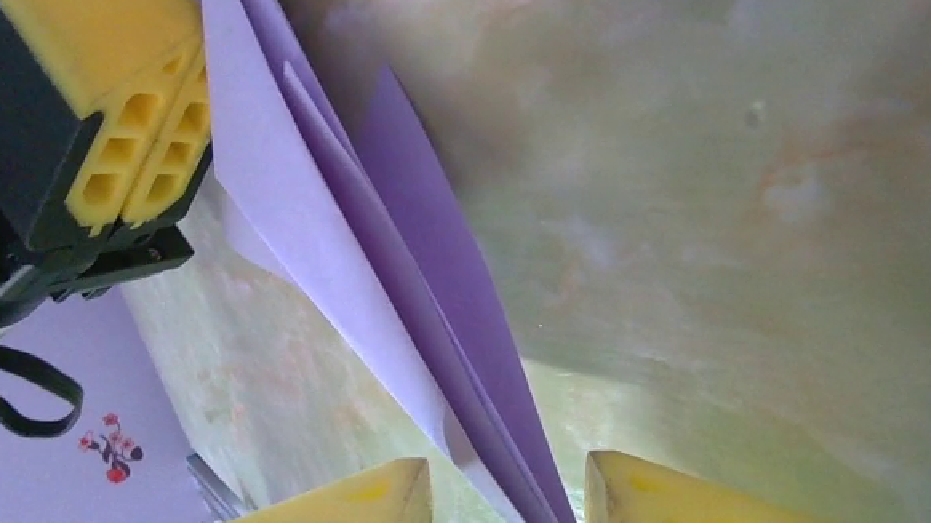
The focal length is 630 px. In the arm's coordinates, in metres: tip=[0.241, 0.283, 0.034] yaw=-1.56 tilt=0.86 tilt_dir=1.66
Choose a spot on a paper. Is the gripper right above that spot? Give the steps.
Paper: pixel (365, 229)
Spot straight below the gripper: (514, 477)
Offset right in the image: about -0.037 m
Offset up in the image: about 0.028 m
Image right, in the arm's axes = (cos(yaw), sin(yaw)) = (cos(-1.56), sin(-1.56)) = (0.011, -1.000)
Image up, in the arm's axes = (-sin(yaw), cos(yaw)) = (1.000, 0.011)
Move = offset right * image right + offset up * image up = -0.037 * (0.011, -1.000) + 0.028 * (1.000, 0.011) = (0.028, 0.037) m
New position = tip + move = (0.241, 0.283) + (0.028, 0.037) = (0.269, 0.320) m
Length of the move = sqrt(0.028^2 + 0.037^2) = 0.046 m
Lined up (within 0.02 m)? 0.046 >= 0.02, so no
